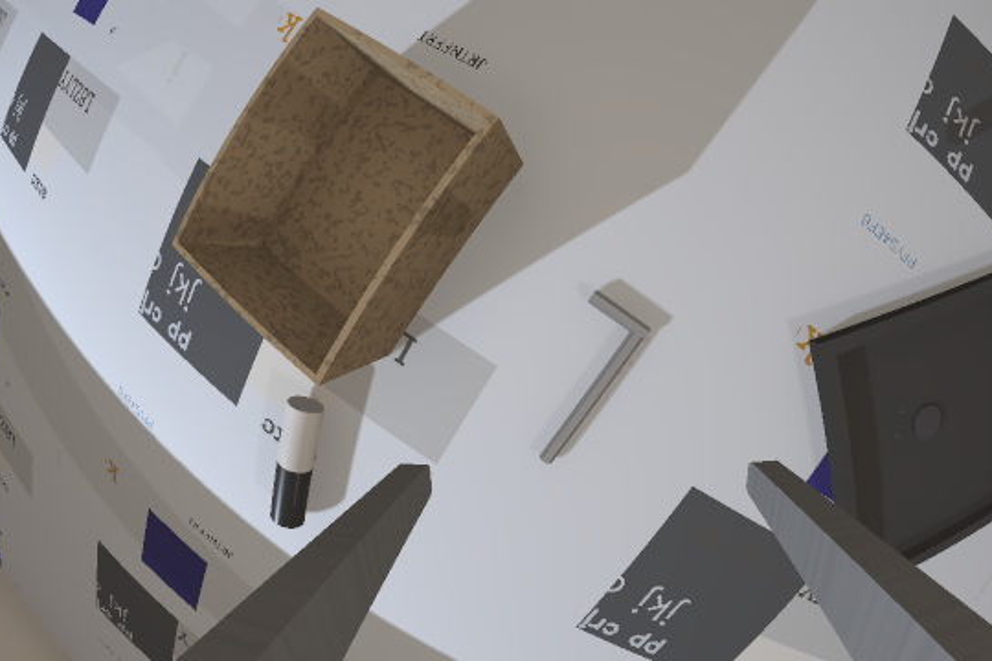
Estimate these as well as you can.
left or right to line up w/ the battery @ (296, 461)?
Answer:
Easy: left.
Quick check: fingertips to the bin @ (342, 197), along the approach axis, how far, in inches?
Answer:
3.8 in or so.
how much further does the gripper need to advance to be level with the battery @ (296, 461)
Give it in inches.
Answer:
Estimated 3.2 in.
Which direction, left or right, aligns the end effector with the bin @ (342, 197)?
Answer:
It's left for the bin @ (342, 197).
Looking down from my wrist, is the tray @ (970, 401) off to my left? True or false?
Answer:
false
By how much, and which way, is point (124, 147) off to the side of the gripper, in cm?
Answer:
Maybe 27.5 cm left.
